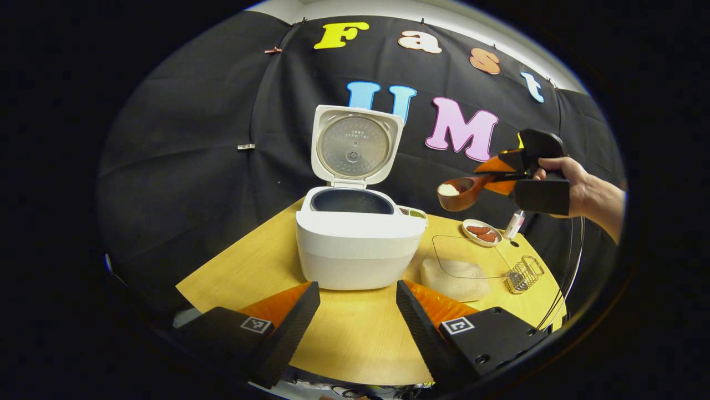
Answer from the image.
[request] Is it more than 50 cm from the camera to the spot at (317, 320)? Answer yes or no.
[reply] no
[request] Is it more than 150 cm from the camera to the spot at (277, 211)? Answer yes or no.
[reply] no
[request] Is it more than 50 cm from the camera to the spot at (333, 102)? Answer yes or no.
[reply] yes
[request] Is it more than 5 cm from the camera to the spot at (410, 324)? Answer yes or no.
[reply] yes
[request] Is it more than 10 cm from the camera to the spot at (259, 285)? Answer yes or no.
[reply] yes
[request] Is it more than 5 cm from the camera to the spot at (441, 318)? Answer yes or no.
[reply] yes
